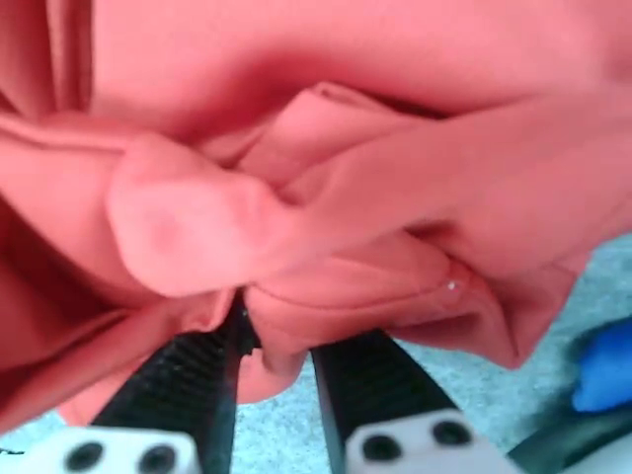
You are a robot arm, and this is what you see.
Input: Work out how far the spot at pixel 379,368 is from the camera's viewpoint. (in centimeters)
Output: 9.5
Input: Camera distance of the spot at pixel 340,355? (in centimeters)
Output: 10.2
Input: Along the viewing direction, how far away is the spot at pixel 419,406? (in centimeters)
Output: 8.4
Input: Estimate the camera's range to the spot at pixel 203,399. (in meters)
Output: 0.087
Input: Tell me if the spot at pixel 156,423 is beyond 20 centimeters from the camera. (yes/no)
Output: no
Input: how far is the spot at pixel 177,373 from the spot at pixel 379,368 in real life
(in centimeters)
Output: 4.2
